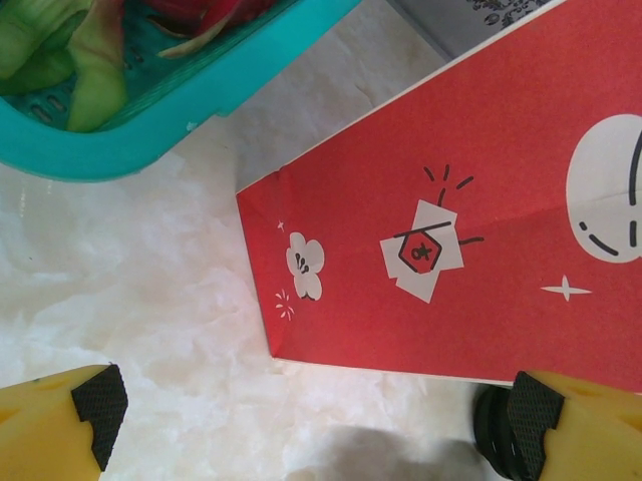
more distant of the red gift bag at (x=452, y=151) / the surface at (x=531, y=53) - the red gift bag at (x=452, y=151)
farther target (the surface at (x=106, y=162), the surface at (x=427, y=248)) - the surface at (x=427, y=248)
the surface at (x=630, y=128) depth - 9.9 cm
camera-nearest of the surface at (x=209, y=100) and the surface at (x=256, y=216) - the surface at (x=209, y=100)
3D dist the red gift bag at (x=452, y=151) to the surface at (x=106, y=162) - 11.1 cm
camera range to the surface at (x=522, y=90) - 11.6 cm
